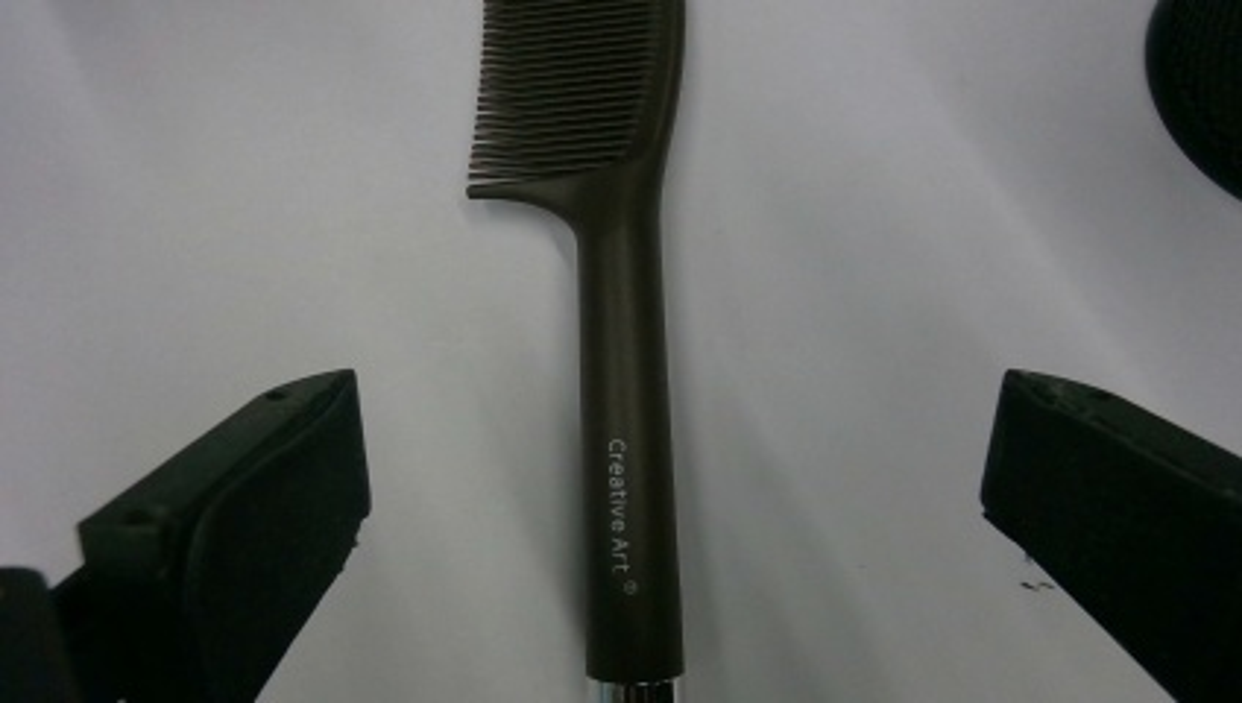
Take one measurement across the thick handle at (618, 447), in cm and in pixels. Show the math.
Physical span ≈ 1.7 cm
Endpoints: (584, 450), (668, 445)
Apparent span = sqrt((668 - 584)^2 + (450 - 445)^2) = 84 px
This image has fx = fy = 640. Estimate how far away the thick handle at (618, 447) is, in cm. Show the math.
Distance from the camera = focal length * physical span / apparent span = 640 * 1.7 / 84 = 13.0 cm
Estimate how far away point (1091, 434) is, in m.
0.070
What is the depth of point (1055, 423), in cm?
7.4
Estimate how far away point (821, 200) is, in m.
0.155
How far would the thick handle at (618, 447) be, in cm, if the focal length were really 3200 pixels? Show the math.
Distance from the camera = focal length * physical span / apparent span = 3200 * 1.7 / 84 = 64.8 cm
